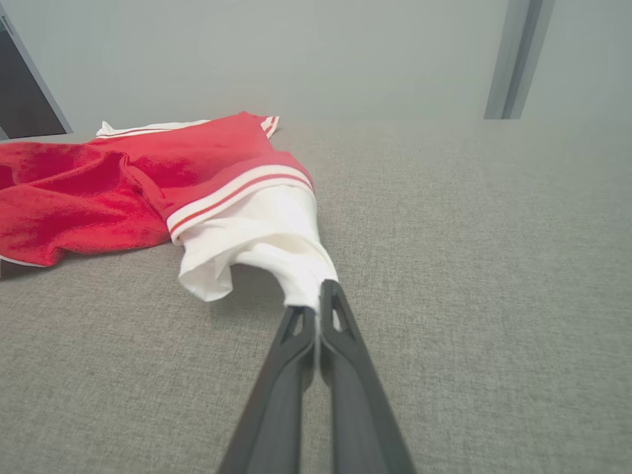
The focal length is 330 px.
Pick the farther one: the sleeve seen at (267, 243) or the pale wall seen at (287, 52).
In terms of distance to the camera, between the sleeve seen at (267, 243) and the pale wall seen at (287, 52) the larger belongs to the pale wall.
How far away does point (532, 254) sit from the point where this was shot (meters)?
From the lens, point (532, 254) is about 0.180 m away.
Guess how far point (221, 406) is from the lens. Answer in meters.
In this image, the depth of point (221, 406) is roughly 0.130 m.
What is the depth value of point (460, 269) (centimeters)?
The estimated depth of point (460, 269) from the camera is 17.4 cm.
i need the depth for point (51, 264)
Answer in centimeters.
In camera coordinates, point (51, 264) has a depth of 20.1 cm.
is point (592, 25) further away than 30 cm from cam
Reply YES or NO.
YES
